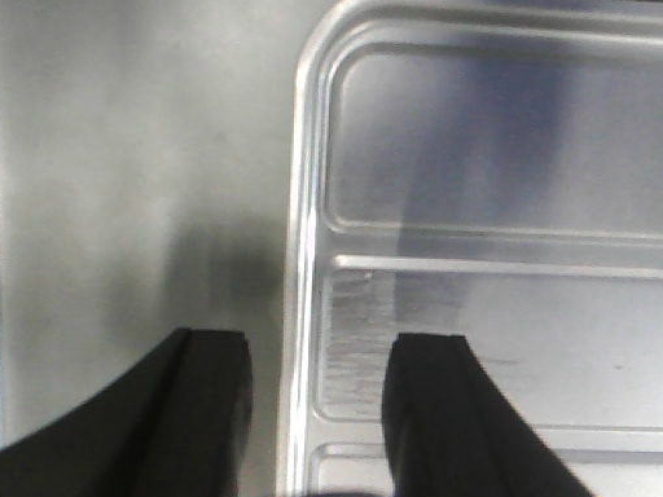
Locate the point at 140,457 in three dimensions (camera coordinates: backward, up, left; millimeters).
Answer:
(-80, -26, 24)

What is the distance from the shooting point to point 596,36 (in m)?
0.140

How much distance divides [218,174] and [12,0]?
0.188 feet

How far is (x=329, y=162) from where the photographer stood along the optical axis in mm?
143

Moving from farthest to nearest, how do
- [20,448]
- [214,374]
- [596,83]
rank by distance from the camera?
[596,83]
[214,374]
[20,448]

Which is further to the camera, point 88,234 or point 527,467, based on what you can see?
point 88,234

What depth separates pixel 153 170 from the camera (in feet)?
0.473

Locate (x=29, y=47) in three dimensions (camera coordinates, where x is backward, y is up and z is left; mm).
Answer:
(-138, 44, 66)

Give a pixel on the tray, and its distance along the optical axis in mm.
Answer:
[531, 216], 147 mm

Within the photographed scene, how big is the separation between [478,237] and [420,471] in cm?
7.5

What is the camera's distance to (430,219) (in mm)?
146

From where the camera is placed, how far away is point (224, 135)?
143 mm

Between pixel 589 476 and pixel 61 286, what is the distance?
0.135 meters

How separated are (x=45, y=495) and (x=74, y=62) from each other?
4.08 inches

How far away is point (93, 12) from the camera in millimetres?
138

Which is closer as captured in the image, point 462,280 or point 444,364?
point 444,364

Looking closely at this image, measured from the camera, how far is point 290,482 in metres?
0.158

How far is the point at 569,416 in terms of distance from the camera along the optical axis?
15.7 cm
